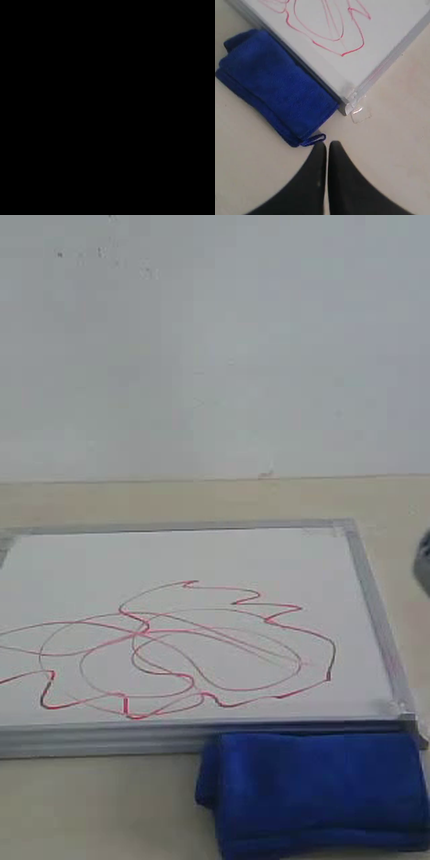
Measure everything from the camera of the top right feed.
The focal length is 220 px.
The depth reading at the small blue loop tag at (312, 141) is 302 mm.
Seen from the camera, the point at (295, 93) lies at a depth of 278 mm.
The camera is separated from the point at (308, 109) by 280 mm.
